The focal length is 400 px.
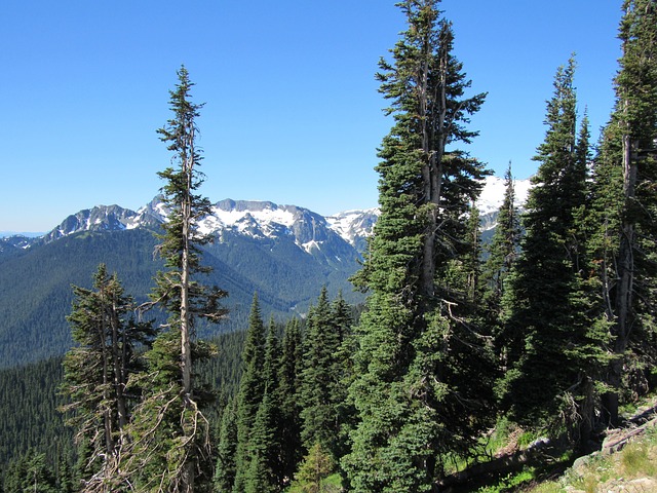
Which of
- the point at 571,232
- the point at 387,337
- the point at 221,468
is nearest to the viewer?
the point at 387,337

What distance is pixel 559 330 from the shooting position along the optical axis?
1648 cm

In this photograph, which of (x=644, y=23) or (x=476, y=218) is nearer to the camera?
(x=644, y=23)

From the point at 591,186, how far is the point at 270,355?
38864 millimetres

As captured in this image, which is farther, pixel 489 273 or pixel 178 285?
pixel 489 273

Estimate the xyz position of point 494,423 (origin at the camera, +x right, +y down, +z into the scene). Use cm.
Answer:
(758, 810, 1833)

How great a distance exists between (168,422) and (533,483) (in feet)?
43.3

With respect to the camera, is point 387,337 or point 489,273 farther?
point 489,273

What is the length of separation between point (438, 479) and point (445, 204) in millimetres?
11154

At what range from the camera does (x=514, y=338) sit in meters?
18.8

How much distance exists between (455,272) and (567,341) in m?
5.92

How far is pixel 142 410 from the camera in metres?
15.5

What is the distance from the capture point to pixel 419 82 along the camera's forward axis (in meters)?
15.1

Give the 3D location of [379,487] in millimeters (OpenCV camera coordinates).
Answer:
(1748, 8281, 13781)

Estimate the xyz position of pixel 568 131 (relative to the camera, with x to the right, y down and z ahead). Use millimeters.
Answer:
(11144, -5321, 18625)

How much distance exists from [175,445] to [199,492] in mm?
3213

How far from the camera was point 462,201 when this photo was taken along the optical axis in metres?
15.7

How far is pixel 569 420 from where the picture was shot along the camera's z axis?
16359 mm

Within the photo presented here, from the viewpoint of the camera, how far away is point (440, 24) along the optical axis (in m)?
14.7

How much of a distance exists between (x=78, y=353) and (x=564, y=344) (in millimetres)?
23112

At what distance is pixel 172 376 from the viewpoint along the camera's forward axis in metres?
15.7

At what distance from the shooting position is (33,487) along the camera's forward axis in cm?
4541

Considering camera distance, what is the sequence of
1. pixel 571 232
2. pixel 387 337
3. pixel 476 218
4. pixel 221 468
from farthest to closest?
pixel 221 468 > pixel 476 218 > pixel 571 232 > pixel 387 337
